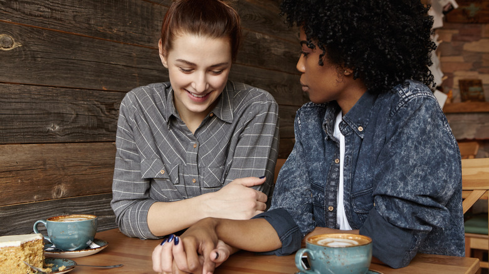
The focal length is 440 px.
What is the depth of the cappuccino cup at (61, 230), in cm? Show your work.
Edge pixels: (32, 230), (96, 230)
True span ≈ 14.1 cm
Apparent span = 96 - 32 = 64 px
Depth = focal length × true span / apparent span = 440 × 14.1 / 64 = 96.9 cm
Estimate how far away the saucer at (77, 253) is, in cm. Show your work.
Edge pixels: (44, 252), (107, 246)
True span ≈ 13.9 cm
Apparent span = √((107 - 44)² + (252 - 246)²) = 63 px
Depth = focal length × true span / apparent span = 440 × 13.9 / 63 = 97.1 cm
